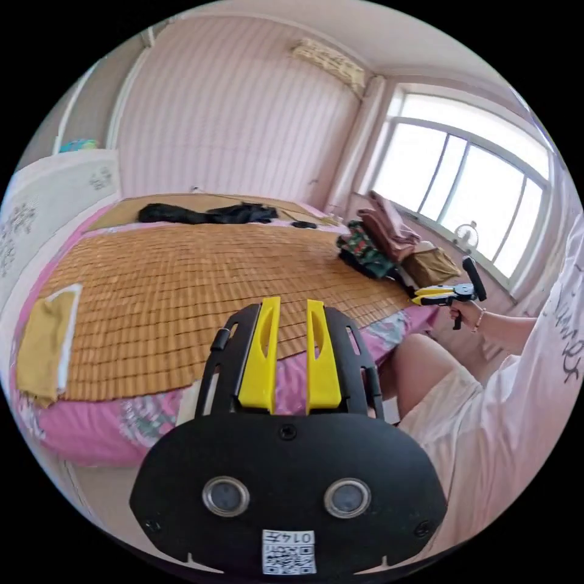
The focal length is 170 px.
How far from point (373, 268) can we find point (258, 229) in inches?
27.82

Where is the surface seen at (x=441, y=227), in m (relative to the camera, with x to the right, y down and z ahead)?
(1.673, -0.803, 1.454)

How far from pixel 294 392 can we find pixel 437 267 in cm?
90.8

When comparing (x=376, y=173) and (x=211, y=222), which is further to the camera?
(x=376, y=173)

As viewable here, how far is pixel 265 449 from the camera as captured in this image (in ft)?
0.132

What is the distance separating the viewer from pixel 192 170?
1.425 metres

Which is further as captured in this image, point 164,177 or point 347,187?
point 347,187

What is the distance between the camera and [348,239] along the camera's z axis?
2.954 ft

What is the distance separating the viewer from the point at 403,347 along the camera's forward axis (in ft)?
1.606

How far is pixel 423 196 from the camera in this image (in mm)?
1593

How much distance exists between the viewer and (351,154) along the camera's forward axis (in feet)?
6.038

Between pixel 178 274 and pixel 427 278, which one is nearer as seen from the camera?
pixel 178 274

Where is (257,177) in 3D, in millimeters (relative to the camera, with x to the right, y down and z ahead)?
(-494, -1525, 1836)

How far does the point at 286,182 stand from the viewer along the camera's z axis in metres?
2.040

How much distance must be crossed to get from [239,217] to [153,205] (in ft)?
2.163

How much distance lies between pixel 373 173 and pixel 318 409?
9.595ft

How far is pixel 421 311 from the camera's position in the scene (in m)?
0.767

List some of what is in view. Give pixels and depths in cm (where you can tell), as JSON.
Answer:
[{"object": "black garment", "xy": [207, 213], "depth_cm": 97.5}, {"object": "folded khaki-yellow garment", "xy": [43, 345]}, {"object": "bamboo mat", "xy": [201, 286], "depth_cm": 48.2}, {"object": "window", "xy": [462, 182]}]
